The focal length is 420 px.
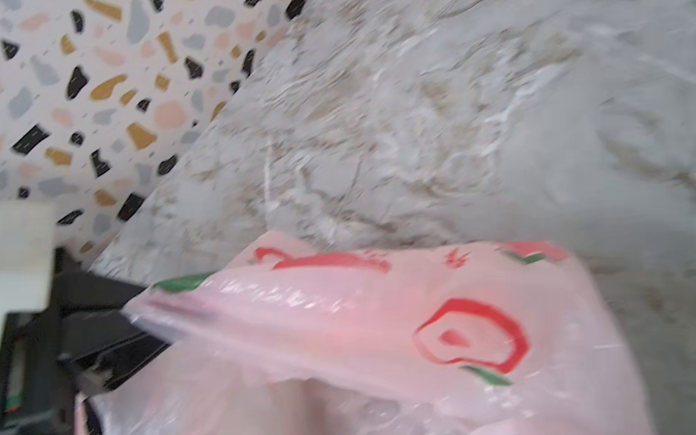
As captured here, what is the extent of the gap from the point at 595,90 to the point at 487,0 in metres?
0.222

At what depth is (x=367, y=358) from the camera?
0.223m

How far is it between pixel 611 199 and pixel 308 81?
1.504 feet

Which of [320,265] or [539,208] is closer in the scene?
[320,265]

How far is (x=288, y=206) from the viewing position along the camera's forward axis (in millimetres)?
577

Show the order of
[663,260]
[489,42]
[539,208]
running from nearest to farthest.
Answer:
[663,260]
[539,208]
[489,42]

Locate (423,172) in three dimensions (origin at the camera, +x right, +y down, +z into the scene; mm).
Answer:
(88, -51, 517)

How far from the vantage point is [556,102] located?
0.495 meters

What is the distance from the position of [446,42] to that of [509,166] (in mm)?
225

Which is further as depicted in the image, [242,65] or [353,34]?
[242,65]

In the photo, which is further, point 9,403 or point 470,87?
point 470,87

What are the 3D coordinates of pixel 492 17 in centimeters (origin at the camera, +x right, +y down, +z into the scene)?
(19.4, -25.4, 59.9)

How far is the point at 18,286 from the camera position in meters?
0.145

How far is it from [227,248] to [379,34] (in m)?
0.392

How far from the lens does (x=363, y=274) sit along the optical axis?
0.747 ft

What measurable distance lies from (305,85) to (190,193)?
9.89 inches

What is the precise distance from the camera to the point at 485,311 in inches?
8.62

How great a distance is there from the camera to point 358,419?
1.337ft

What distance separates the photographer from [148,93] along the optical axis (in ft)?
2.359

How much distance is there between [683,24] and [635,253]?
0.260 metres

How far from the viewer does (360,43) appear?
0.688m

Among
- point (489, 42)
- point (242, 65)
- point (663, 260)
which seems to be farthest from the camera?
point (242, 65)

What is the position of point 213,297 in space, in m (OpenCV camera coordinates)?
(-0.076, 0.042, 0.229)
